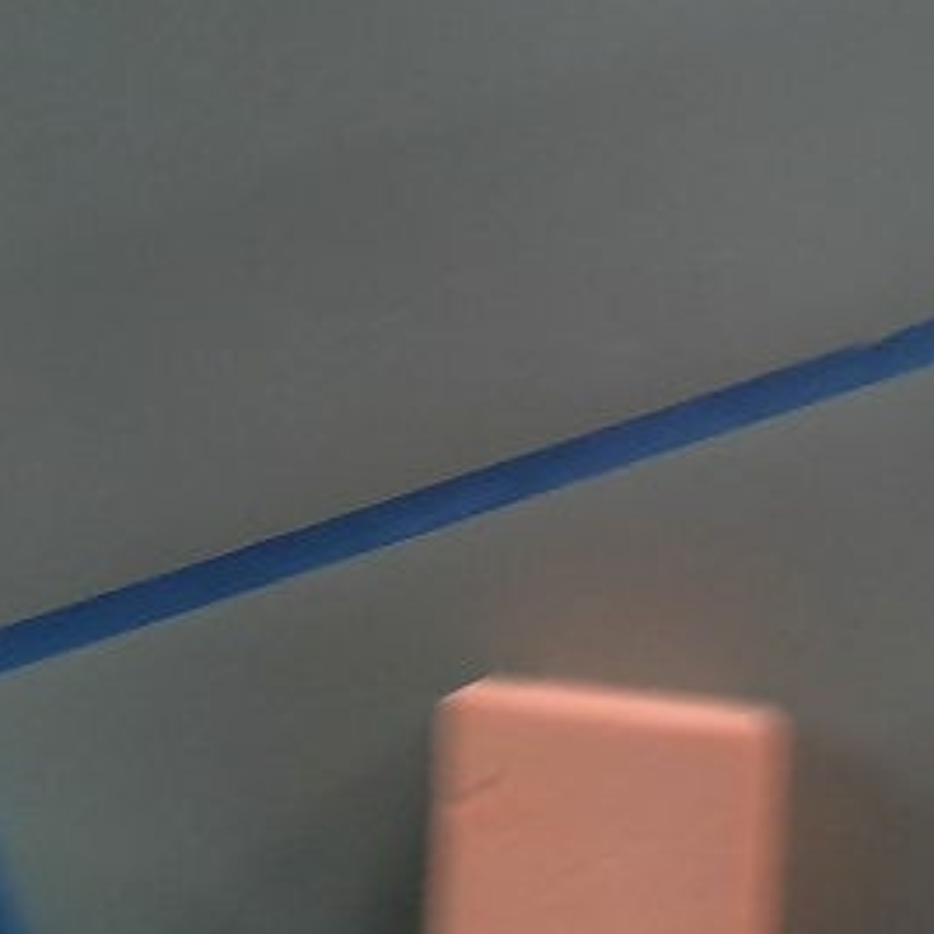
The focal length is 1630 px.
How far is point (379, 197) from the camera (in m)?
0.36
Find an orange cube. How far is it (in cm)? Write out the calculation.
Pixel: (606, 820)
Endpoints: (432, 848), (782, 866)
Size in pixels = √((782 - 432)² + (866 - 848)²) = 350 px
Physical size ≈ 6.7 cm
Depth = focal length × physical size / size in pixels = 1630 × 6.7 / 350 = 31.2 cm
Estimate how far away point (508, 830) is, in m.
0.31
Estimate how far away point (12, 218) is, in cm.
36.6
